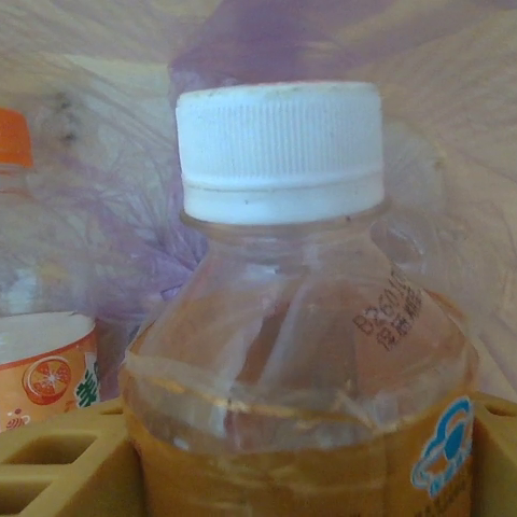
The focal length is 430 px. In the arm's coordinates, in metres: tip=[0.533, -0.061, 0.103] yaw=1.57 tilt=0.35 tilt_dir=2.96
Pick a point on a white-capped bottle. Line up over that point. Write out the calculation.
White-capped bottle: at (289, 324)
Where the gripper would land: (309, 408)
Error right in the image ≈ -0.004 m
Error up in the image ≈ 0.026 m
Image right, in the arm's axes = (cos(yaw), sin(yaw)) = (cos(1.57), sin(1.57)) = (0.001, 1.000)
Image up, in the arm's axes = (-sin(yaw), cos(yaw)) = (-1.000, 0.001)
Move = error right × image right + error up × image up = -0.004 × (0.001, 1.000) + 0.026 × (-1.000, 0.001) = (-0.026, -0.004) m
Goal = tip + move = (0.533, -0.061) + (-0.026, -0.004) = (0.507, -0.065) m
Distance to move = √((-0.026)² + (-0.004)²) = 0.026 m
Lined up before moving (within 0.02 m)? 0.026 ≥ 0.02, so no
